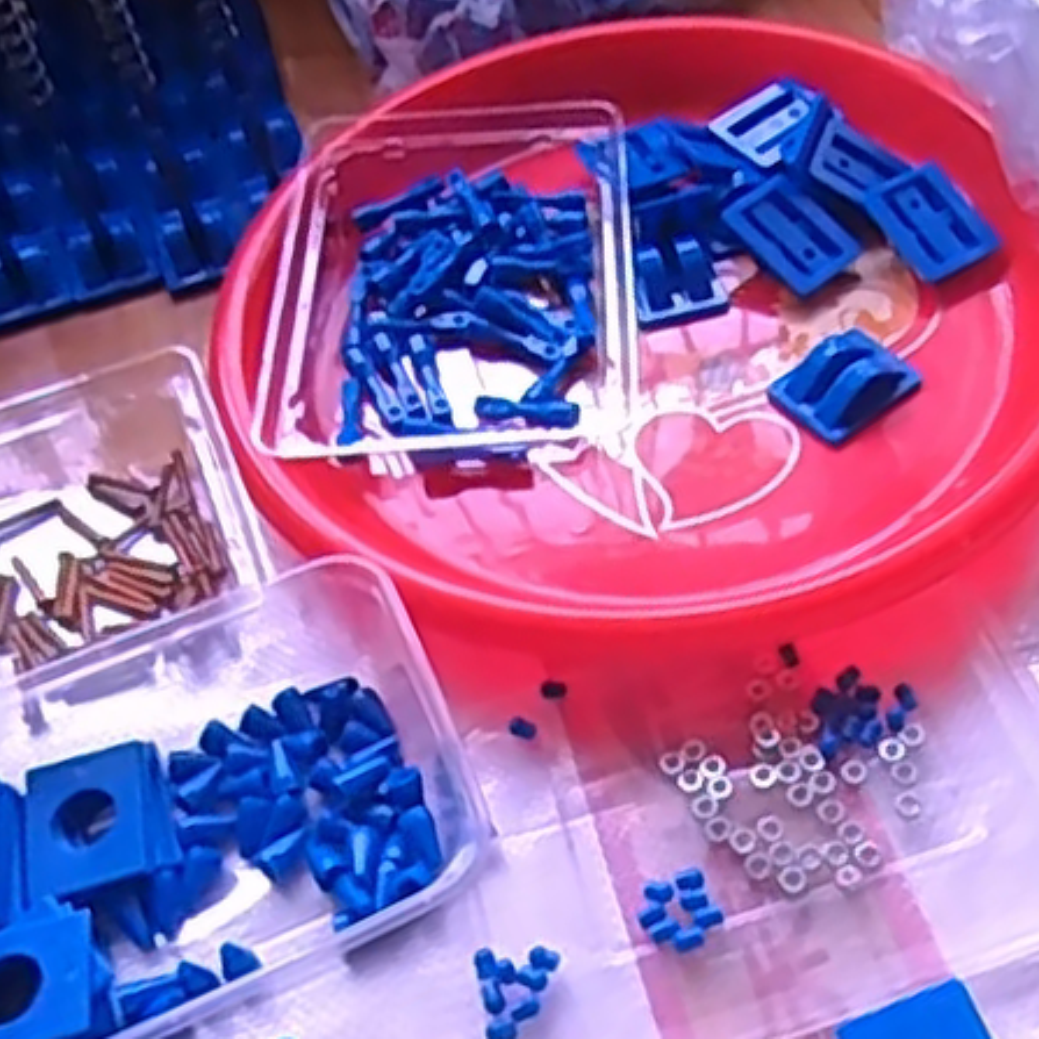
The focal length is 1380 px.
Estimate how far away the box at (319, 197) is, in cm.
49.6
